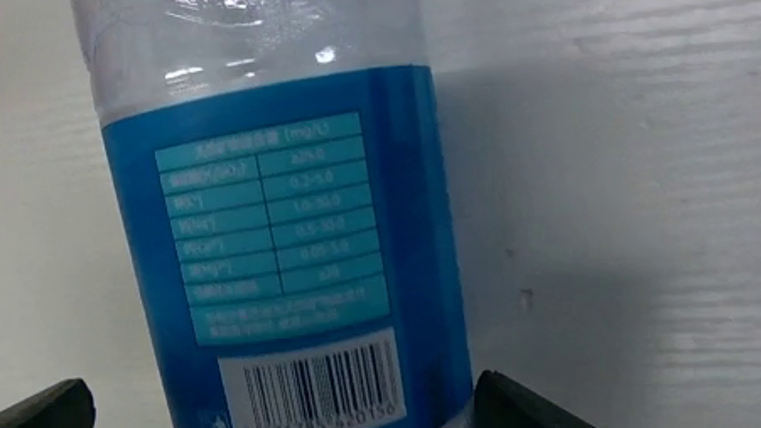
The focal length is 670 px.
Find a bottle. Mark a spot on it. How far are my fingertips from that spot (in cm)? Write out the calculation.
Where the fingertips would meet: pixel (281, 393), depth ≈ 14.9 cm
Bottle: pixel (252, 31), depth ≈ 10.3 cm
Forward = object depth − fingertip depth = 10.3 − 14.9 = -4.6 cm
Right of the fingertips ≈ -0.3 cm
Down from the fingertips ≈ -6.2 cm
Distance = √(forward² + right² + down²) = √((-4.6)² + (-0.3)² + (-6.2)²) = 7.7 cm
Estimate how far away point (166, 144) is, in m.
0.10
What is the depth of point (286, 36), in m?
0.10
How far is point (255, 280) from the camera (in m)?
0.11
